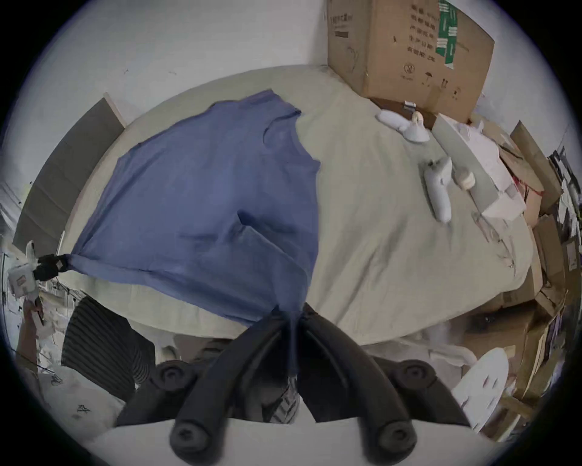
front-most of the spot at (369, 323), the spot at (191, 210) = spot at (369, 323)
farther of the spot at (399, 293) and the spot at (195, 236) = spot at (195, 236)
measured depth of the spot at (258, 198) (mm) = 235
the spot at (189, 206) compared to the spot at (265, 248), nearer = spot at (265, 248)
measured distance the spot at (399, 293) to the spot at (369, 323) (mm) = 52
